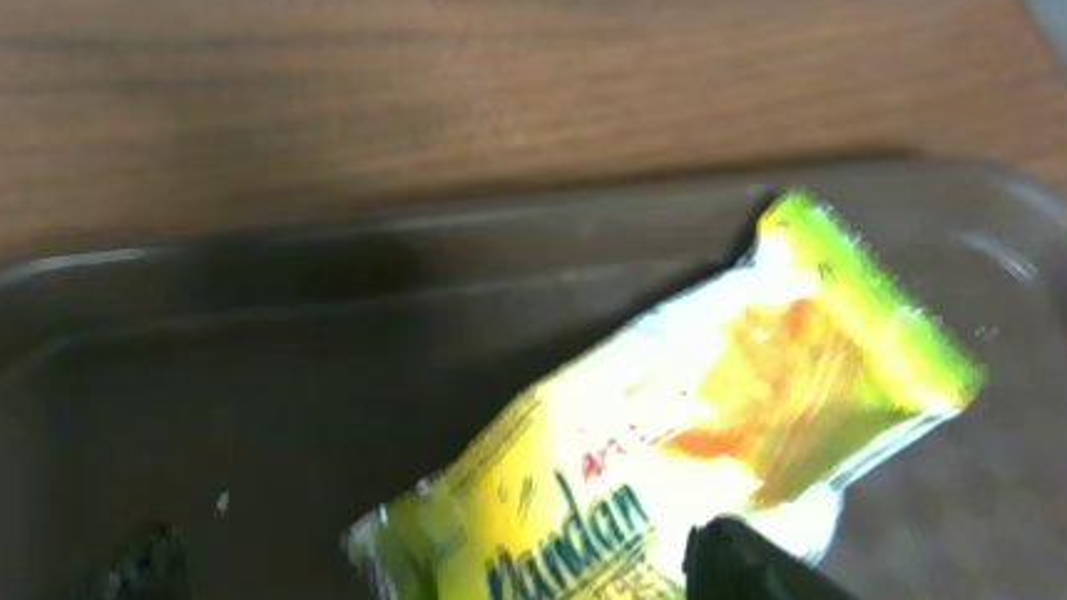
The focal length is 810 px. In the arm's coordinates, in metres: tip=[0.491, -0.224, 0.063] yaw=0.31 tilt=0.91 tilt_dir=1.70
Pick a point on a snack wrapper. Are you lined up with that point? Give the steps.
Snack wrapper: at (784, 372)
Going straight down, the gripper lands at: (350, 593)
Gap right in the image ≈ 0.085 m
Gap up in the image ≈ 0.043 m
Image right, in the arm's axes = (cos(yaw), sin(yaw)) = (cos(0.31), sin(0.31)) = (0.952, 0.305)
Image up, in the arm's axes = (-sin(yaw), cos(yaw)) = (-0.305, 0.952)
Move = gap right · image right + gap up · image up = 0.085 · (0.952, 0.305) + 0.043 · (-0.305, 0.952) = (0.068, 0.067) m
Goal = tip + move = (0.491, -0.224) + (0.068, 0.067) = (0.559, -0.157) m
Length of the move = √(0.068² + 0.067²) = 0.095 m
Lined up (within 0.02 m)? 0.095 ≥ 0.02, so no
